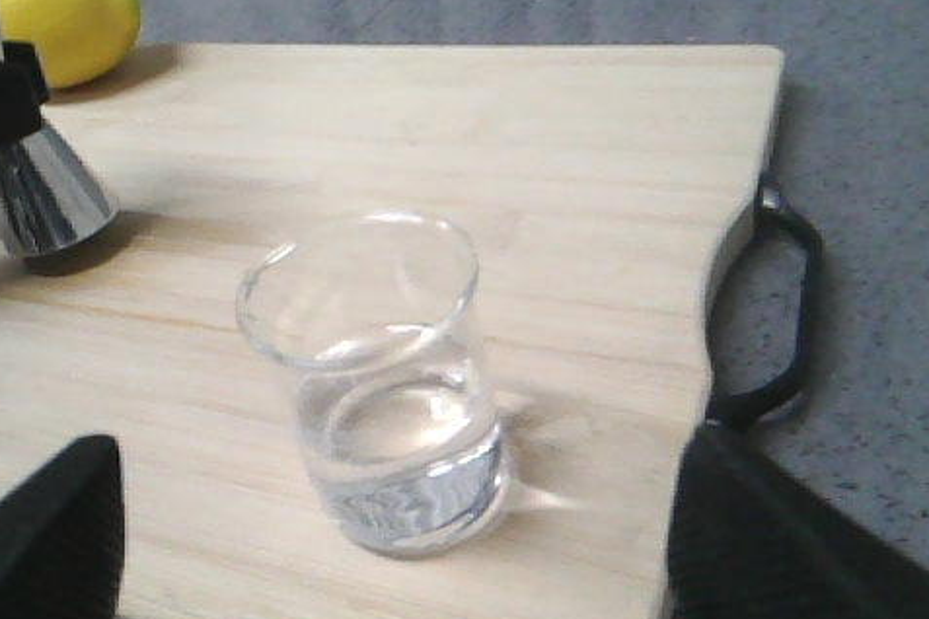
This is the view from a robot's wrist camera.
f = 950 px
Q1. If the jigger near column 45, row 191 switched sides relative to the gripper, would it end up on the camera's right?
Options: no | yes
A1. yes

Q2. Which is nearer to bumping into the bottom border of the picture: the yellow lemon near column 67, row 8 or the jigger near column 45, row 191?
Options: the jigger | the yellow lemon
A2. the jigger

